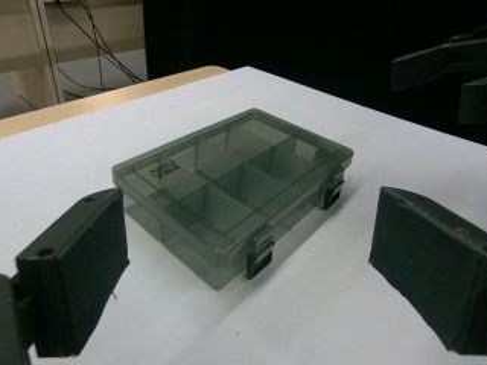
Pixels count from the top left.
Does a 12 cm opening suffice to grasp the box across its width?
no
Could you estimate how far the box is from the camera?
31.7 cm
